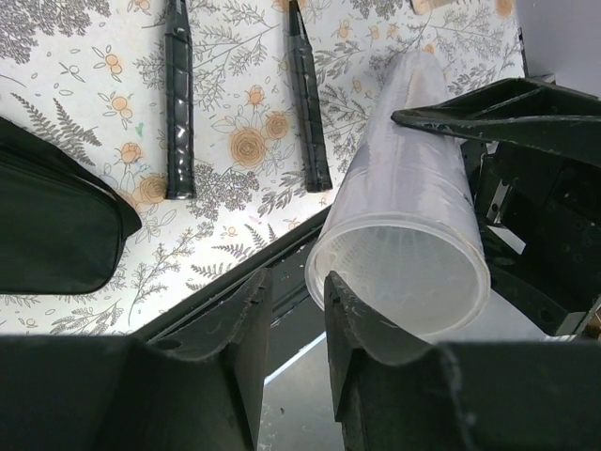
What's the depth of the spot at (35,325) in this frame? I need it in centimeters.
32.6 cm
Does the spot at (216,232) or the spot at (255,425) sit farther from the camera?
the spot at (216,232)
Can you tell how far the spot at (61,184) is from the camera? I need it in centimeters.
30.4 cm
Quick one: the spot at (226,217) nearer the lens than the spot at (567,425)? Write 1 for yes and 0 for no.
0
